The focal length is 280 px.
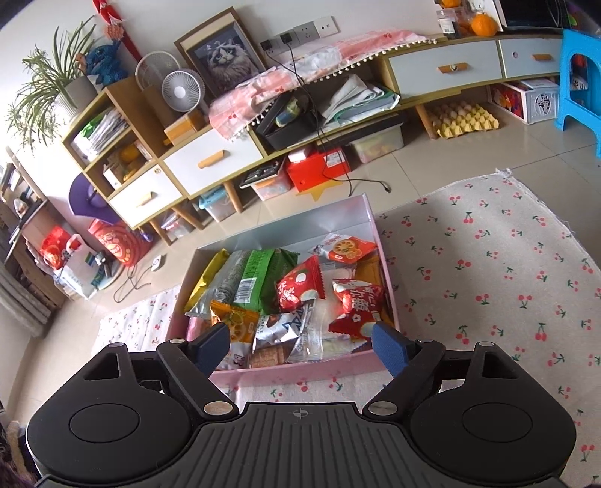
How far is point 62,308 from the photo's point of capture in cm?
169.5

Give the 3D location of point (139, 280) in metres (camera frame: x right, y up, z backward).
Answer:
(-0.803, -0.106, -1.228)

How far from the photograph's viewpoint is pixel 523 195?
0.811 feet

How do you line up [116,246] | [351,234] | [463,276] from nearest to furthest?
1. [463,276]
2. [351,234]
3. [116,246]

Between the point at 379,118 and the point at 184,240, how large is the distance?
1.014 m

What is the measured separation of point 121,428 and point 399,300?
25.1 centimetres

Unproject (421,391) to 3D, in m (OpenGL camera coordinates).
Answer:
(0.032, -0.035, -0.063)

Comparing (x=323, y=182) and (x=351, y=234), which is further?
(x=323, y=182)

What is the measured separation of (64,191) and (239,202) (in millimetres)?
1234

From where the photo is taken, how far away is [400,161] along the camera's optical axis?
948 millimetres

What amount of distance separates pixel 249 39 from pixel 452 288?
1.137 metres

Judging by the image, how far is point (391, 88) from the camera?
0.810m

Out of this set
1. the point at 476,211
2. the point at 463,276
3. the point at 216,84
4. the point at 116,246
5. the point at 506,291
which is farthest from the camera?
the point at 116,246

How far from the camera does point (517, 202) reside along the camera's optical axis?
0.812ft

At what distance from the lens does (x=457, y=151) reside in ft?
2.809

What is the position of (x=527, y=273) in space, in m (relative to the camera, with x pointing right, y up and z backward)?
(0.212, -0.014, -0.201)

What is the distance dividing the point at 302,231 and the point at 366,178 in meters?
0.696

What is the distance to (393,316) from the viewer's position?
207mm

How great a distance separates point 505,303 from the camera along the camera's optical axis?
7.84 inches

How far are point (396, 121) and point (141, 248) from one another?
1382mm

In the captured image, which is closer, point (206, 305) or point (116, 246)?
point (206, 305)

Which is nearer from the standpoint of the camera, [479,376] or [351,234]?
[479,376]

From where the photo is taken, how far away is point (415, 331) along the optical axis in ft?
0.744
